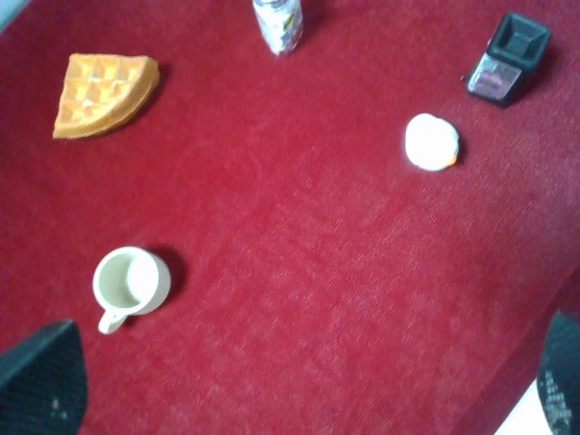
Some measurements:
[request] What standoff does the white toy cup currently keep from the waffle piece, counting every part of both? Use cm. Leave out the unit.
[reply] 11
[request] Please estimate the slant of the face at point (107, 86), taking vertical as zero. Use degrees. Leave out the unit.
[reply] 84
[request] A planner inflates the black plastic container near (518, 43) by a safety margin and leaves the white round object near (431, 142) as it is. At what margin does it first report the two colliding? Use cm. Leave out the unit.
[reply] 4
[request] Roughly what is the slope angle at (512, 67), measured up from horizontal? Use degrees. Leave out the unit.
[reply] 87
